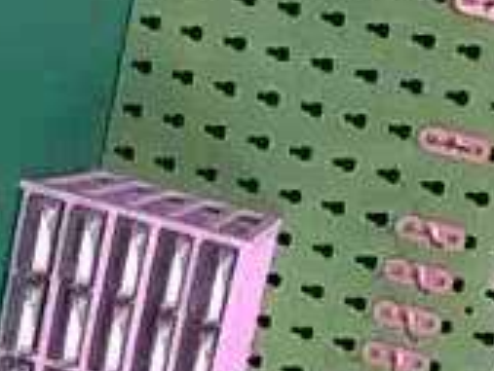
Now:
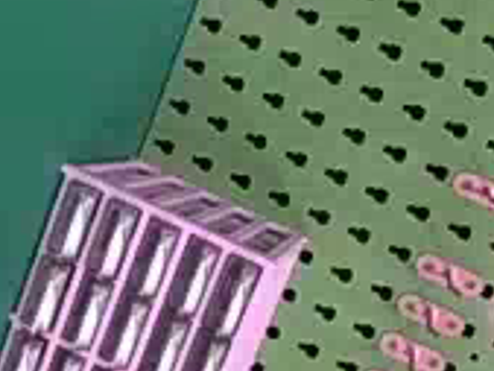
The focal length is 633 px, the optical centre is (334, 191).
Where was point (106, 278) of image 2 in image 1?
[82, 287]
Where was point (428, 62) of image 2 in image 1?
[373, 24]
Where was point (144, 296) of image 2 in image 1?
[124, 298]
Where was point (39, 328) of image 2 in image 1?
[22, 351]
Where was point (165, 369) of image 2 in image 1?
[157, 370]
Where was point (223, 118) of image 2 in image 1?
[178, 114]
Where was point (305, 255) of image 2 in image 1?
[283, 237]
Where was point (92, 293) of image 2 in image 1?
[70, 304]
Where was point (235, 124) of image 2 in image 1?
[191, 118]
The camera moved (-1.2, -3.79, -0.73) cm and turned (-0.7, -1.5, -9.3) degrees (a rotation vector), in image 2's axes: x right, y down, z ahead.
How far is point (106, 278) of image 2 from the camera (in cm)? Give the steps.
In image 1: (82, 287)
Lens distortion: small
Corrected for the turn = (82, 287) rotated by (0.7, 1.5, 9.3) degrees = (90, 238)
Disparity in y = 238 - 278 = -40 px
Pixels from centre = 238 - 191 = 47 px
Depth = (focal length * move down - pixels from centre * move ahead) / disparity = (633 * (-3.79) - 47 * (-0.73)) / (-40) = (-2399.07 - (-34.31)) / (-40) = -2364.76 / (-40) = 59.1 cm
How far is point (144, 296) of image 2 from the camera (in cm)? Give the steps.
In image 1: (124, 298)
Lens distortion: small
Corrected for the turn = (124, 298) rotated by (0.7, 1.5, 9.3) degrees = (129, 256)
Disparity in y = 256 - 296 = -40 px
Pixels from centre = 256 - 191 = 65 px
Depth = (focal length * move down - pixels from centre * move ahead) / disparity = (633 * (-3.79) - 65 * (-0.73)) / (-40) = (-2399.07 - (-47.45)) / (-40) = -2351.62 / (-40) = 58.8 cm
